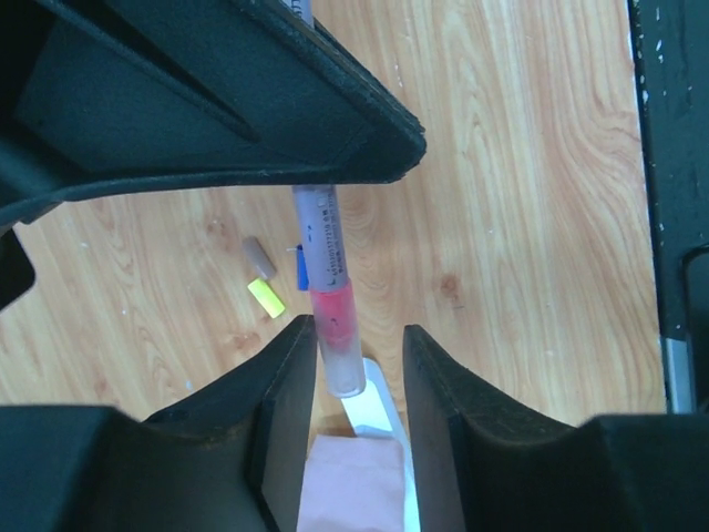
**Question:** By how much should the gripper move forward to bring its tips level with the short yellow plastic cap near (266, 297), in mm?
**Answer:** 124 millimetres

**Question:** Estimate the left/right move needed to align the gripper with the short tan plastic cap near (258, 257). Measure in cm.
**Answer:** left 7.5 centimetres

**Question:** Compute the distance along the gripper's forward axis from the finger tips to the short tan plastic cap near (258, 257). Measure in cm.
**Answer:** 14.4 centimetres

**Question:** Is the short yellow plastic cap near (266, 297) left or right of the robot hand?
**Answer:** left

